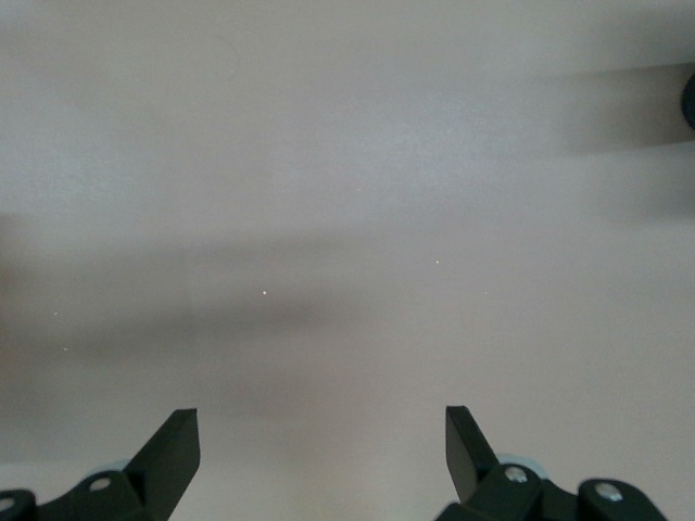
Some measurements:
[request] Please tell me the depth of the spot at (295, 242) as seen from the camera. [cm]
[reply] 58.5 cm
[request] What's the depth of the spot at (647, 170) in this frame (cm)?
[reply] 55.4 cm
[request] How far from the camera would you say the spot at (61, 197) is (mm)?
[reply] 583 mm
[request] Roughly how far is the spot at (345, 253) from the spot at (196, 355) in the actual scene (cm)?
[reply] 26.9 cm
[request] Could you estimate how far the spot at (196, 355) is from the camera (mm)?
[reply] 618 mm
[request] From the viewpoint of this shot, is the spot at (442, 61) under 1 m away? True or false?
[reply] True
